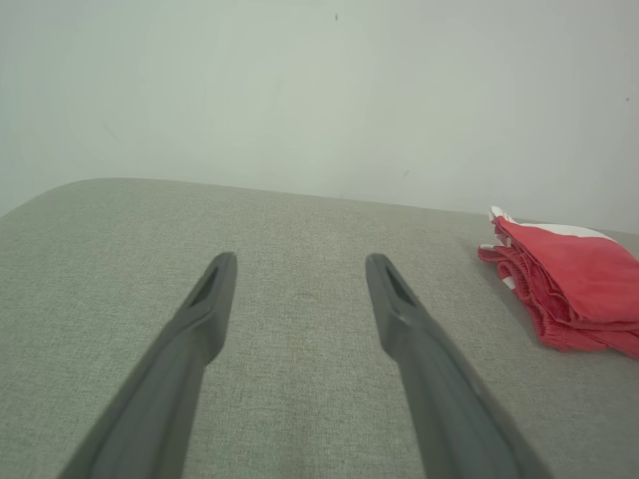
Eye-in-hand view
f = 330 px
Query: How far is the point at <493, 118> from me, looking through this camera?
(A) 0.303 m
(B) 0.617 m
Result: B
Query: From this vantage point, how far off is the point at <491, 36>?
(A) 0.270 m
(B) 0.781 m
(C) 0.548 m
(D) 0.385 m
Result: C
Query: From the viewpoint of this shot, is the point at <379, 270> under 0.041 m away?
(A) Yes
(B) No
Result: B
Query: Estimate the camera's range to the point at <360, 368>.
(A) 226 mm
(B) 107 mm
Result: A
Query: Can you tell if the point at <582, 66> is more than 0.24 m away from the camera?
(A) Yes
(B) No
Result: A
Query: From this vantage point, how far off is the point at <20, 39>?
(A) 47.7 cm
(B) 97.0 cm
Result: A
